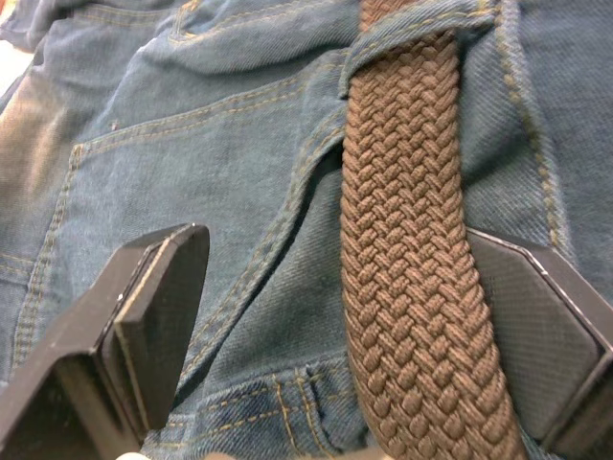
Which is farther away in this picture, the spot at 128,209 or the belt @ 411,250?
[A] the spot at 128,209
[B] the belt @ 411,250
Answer:
A
How far back from the lens is the spot at 594,67?
[A] 7 in
[B] 4 in
[C] 2 in
Answer:
B
How far away does the spot at 608,214 sit from the point where this was shot?
[A] 6 in
[B] 3 in
Answer:
B
How much is the distance from the belt @ 411,250 to the spot at 521,224 in inches? A rough figure will do.
Answer:
1 in
distance from camera to the spot at 148,107?
[A] 9 in
[B] 5 in
[C] 14 in
Answer:
A
Quick check: how far is the spot at 125,286 from the spot at 128,209?
[A] 57 in
[B] 6 in
[C] 26 in
[D] 12 in
Answer:
B
What's the depth to the spot at 125,286?
[A] 3 in
[B] 4 in
[C] 2 in
[D] 8 in
Answer:
A
How far is the spot at 189,136 to the spot at 608,214?
[A] 44 in
[B] 7 in
[C] 23 in
[D] 13 in
Answer:
B
